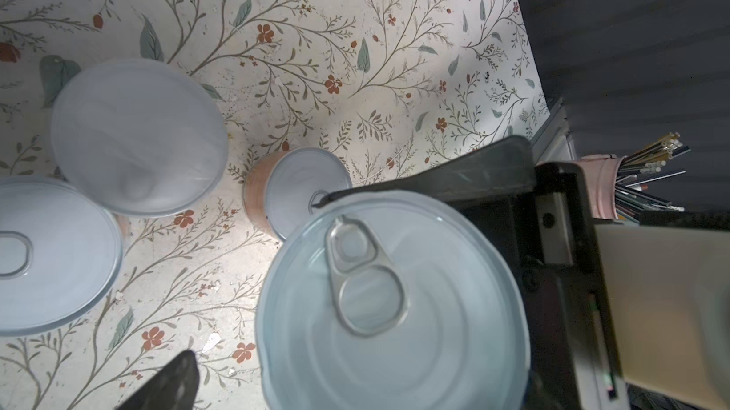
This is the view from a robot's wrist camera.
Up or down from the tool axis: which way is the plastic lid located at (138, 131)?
up

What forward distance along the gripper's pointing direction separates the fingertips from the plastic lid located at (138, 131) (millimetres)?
86

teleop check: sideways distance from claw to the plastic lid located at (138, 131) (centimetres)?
10.0 left

